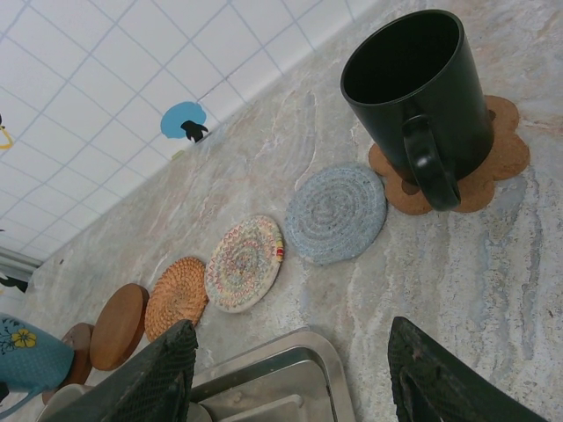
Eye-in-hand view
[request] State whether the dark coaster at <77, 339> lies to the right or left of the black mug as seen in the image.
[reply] Left
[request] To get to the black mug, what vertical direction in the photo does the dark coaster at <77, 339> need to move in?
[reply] Up
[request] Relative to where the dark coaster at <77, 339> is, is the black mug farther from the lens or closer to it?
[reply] Closer
